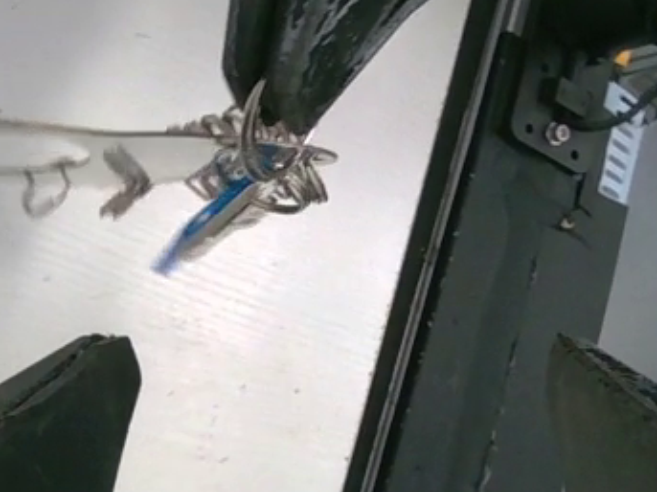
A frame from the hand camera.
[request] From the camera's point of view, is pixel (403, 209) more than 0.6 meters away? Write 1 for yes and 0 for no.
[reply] 0
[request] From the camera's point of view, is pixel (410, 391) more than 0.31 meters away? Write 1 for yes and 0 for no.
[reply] 1
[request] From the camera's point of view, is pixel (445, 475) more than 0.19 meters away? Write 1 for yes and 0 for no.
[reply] 1
